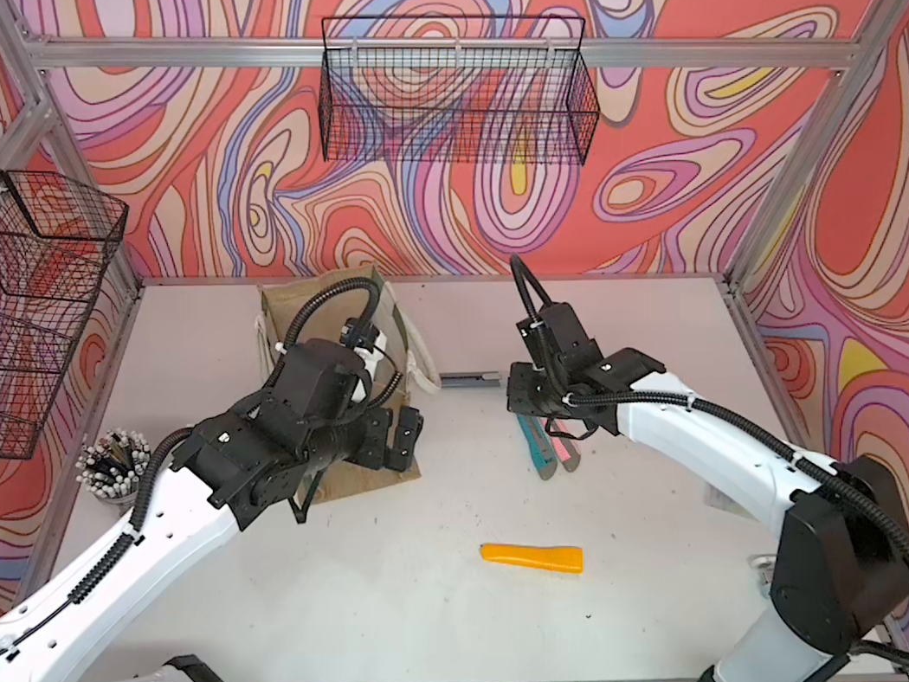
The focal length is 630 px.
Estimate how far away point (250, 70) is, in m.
0.95
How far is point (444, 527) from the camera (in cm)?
91.6
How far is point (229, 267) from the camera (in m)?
1.25
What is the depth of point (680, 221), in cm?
117.4
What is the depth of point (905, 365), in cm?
84.2
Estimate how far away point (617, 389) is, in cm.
60.8
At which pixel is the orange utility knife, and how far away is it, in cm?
(543, 558), 88.1 cm
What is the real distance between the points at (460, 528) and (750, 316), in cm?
73.8
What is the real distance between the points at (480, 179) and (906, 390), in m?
0.69
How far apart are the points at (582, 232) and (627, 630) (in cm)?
68.6
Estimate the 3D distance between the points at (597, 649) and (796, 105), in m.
0.87
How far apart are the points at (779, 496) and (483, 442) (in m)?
0.55
